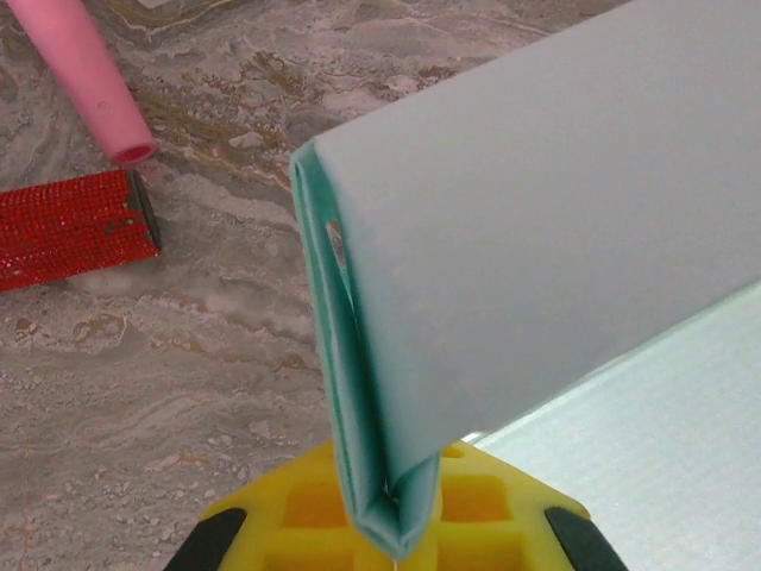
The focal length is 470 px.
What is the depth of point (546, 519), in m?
0.060
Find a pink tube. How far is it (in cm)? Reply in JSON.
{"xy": [60, 26], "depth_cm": 19.8}
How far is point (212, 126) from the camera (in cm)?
23.5
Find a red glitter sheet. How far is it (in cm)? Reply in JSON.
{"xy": [73, 226], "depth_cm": 17.8}
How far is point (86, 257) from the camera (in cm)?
18.6
